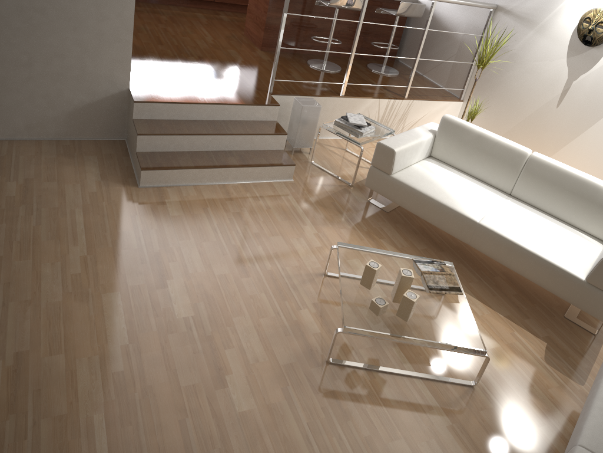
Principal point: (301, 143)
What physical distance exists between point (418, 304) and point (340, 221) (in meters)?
1.13

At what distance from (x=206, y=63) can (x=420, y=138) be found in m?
2.23

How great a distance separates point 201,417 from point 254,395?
26cm

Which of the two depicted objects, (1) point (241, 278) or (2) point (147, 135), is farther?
(2) point (147, 135)

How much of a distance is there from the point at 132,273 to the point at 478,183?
2.55 m

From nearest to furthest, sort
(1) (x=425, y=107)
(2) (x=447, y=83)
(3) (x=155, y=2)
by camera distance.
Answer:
(1) (x=425, y=107) < (2) (x=447, y=83) < (3) (x=155, y=2)

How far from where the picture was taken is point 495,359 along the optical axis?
2865 millimetres

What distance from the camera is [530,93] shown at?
4.87 meters

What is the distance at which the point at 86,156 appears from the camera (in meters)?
3.90

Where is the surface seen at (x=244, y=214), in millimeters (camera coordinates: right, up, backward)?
(-405, -497, -3639)

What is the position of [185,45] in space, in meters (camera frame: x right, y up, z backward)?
(-1.21, 1.03, -5.41)

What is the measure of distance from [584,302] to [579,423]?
1069 mm

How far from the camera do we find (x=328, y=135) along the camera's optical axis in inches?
201

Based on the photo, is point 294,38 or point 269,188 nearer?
point 269,188

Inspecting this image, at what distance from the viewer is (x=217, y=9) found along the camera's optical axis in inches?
281

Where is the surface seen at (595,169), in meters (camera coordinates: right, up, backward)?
(2.45, -0.21, -4.29)

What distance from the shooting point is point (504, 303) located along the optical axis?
3.33 meters

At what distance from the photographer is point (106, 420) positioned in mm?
2113

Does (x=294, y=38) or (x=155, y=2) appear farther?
(x=155, y=2)

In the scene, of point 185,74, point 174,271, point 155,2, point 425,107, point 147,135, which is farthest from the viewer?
point 155,2

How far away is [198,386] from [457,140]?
106 inches

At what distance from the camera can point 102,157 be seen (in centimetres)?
394

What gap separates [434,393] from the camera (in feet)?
8.45
